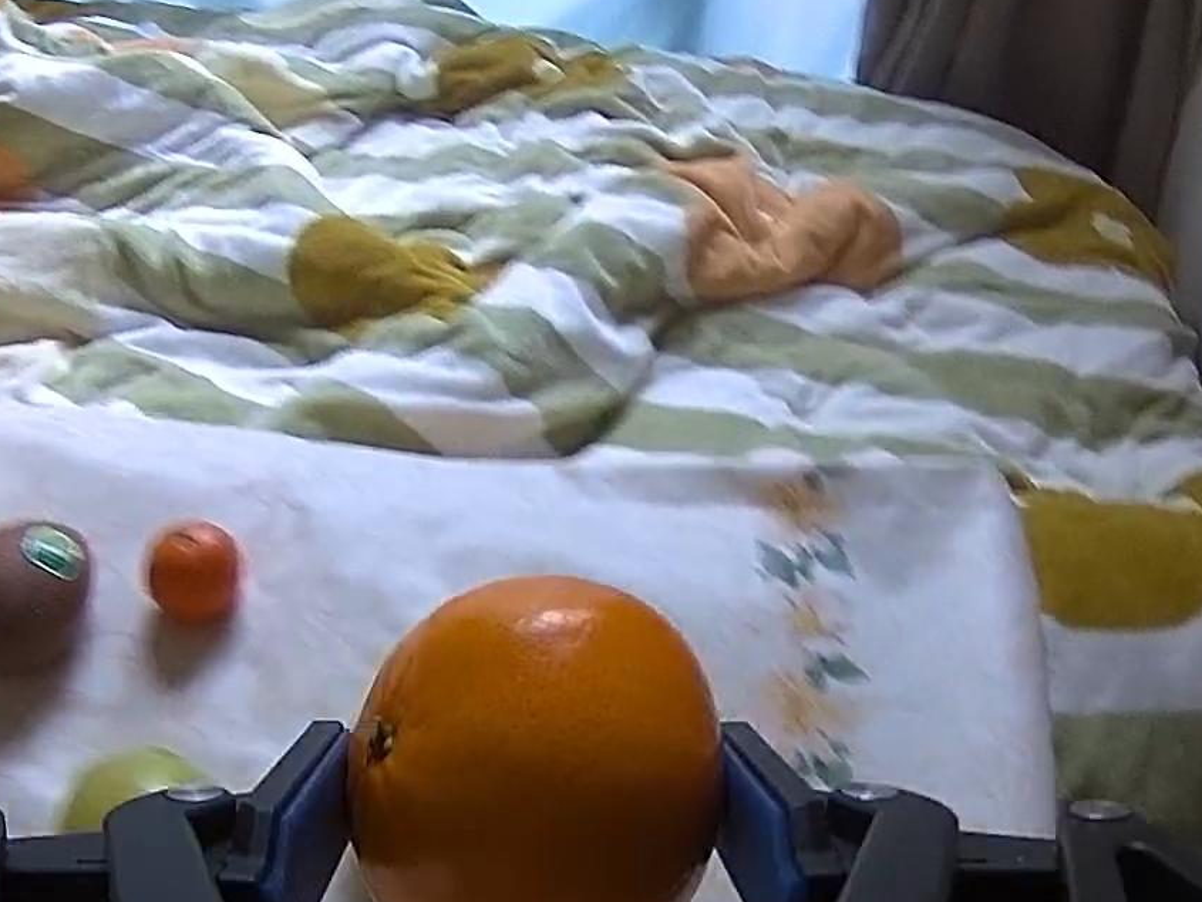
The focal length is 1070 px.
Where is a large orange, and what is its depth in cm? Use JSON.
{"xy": [536, 757], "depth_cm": 11.2}
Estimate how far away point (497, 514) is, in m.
0.405
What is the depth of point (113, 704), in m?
0.331
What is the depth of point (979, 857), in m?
0.089
